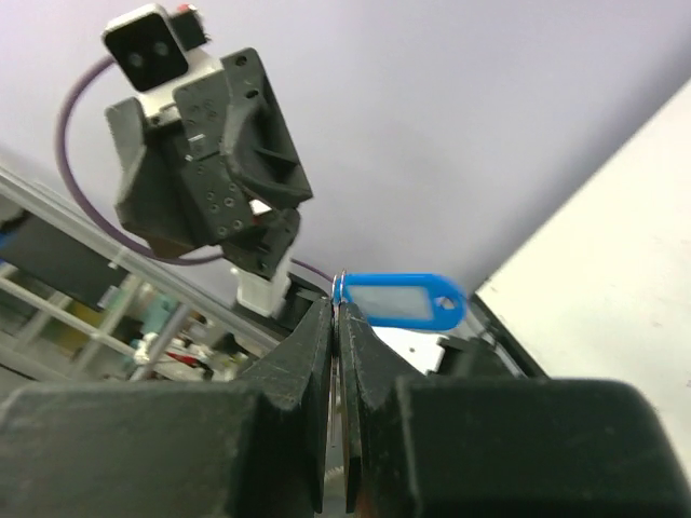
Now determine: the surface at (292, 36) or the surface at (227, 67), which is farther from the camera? the surface at (292, 36)
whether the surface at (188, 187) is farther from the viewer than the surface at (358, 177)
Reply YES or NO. NO
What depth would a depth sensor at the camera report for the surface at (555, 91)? 71.5 centimeters
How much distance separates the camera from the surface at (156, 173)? 23.8 centimeters
